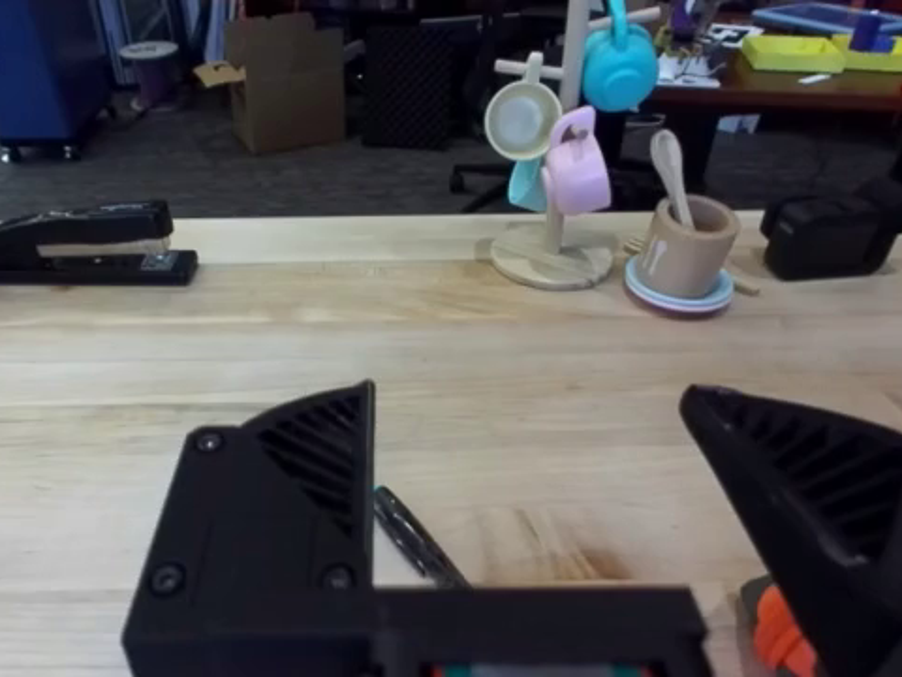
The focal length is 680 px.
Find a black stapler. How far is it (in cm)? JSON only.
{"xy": [94, 245], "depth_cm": 54.7}
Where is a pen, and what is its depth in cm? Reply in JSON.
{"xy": [404, 529], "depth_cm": 35.3}
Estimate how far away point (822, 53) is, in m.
1.358
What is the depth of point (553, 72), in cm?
49.5
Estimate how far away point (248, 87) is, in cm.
305.0
